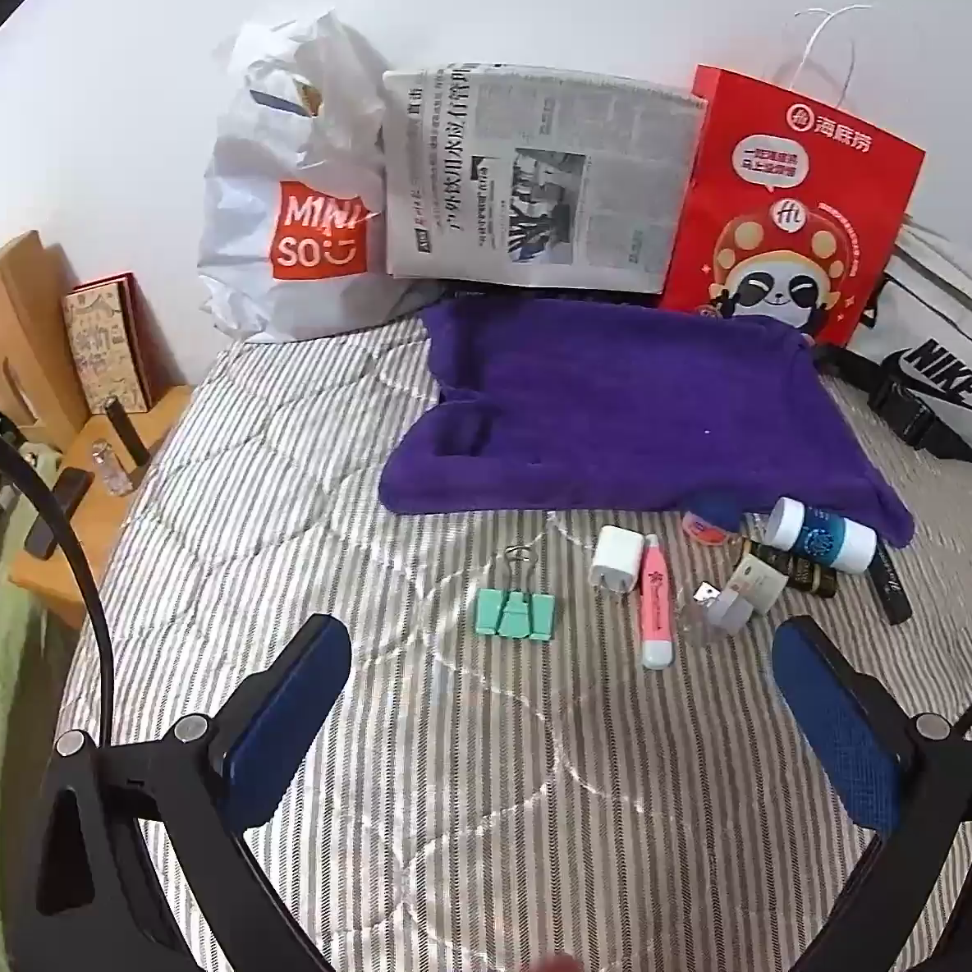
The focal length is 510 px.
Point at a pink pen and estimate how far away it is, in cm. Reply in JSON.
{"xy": [654, 601], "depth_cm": 28.1}
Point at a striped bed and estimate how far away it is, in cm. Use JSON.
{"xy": [244, 479], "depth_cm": 31.4}
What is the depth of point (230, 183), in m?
0.296
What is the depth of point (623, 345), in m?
0.450
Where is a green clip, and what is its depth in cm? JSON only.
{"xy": [515, 612], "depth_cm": 26.4}
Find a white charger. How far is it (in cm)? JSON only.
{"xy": [616, 559], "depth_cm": 28.3}
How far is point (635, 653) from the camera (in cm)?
26.9
